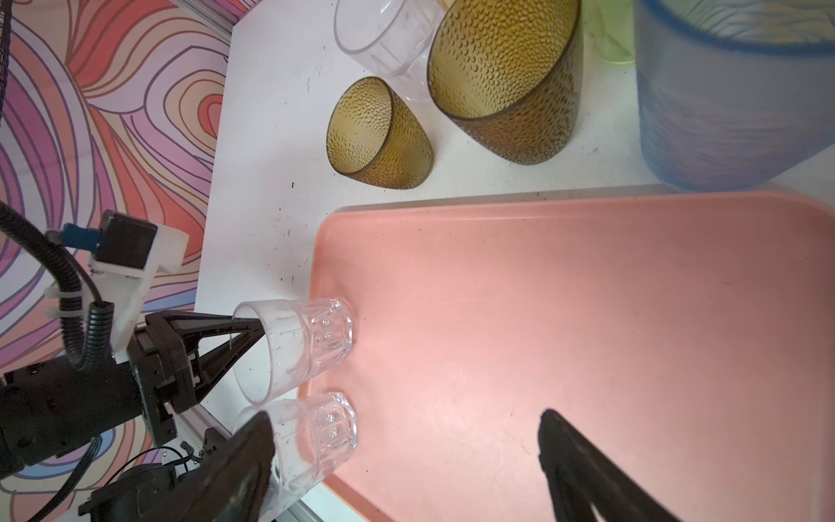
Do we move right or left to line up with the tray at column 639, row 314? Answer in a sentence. The side of the gripper that the tray at column 639, row 314 is on is the right.
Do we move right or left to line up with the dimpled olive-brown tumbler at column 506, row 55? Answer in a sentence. The side of the gripper that the dimpled olive-brown tumbler at column 506, row 55 is on is the right.
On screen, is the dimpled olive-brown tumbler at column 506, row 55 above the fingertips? Yes.
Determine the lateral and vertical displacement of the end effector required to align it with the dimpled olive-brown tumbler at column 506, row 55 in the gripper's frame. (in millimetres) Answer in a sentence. The sideways and vertical offset from the gripper's axis to the dimpled olive-brown tumbler at column 506, row 55 is 67 mm to the right and 115 mm up.
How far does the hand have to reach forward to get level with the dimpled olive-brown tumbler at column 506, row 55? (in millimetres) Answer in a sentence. Projected onto the approach axis, the distance from the fingertips to the dimpled olive-brown tumbler at column 506, row 55 comes to 170 mm.
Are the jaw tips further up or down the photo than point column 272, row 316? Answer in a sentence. In the photo, the jaw tips appear further down.
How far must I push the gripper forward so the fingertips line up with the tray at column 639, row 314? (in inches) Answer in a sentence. The gripper's remaining advance to be level with the tray at column 639, row 314 is 3.3 in.
